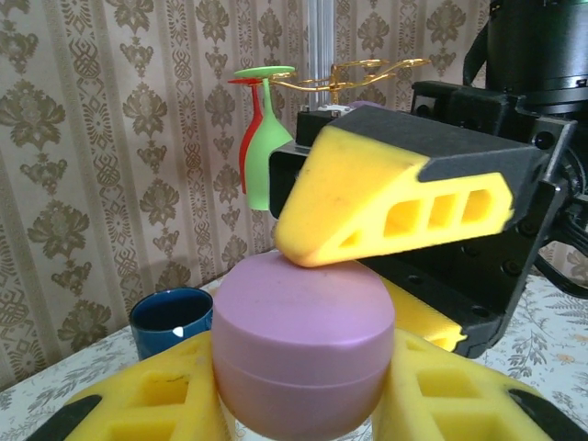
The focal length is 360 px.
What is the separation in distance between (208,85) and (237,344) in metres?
0.59

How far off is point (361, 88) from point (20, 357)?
0.74 metres

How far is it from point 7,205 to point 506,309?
0.48 meters

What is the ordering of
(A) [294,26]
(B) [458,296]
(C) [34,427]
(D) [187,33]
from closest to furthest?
(B) [458,296] < (C) [34,427] < (D) [187,33] < (A) [294,26]

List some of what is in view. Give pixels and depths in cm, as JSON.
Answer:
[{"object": "charging case", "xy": [303, 348], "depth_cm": 5.9}]

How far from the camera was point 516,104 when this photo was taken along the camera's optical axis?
0.400ft

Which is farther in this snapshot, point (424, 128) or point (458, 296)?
point (458, 296)

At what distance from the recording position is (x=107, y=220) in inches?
19.03

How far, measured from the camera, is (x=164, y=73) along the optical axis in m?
0.52

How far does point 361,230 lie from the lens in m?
0.08

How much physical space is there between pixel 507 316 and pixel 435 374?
8.3cm

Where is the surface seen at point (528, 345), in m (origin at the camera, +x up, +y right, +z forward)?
(-0.157, 0.291, 0.444)

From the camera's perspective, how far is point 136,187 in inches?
20.11

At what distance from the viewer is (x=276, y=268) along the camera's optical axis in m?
0.09

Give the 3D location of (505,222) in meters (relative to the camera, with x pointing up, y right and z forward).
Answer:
(0.000, 0.059, 0.101)

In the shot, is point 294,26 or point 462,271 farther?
point 294,26

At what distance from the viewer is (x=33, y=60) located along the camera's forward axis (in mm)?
390

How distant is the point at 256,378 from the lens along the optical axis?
0.06m
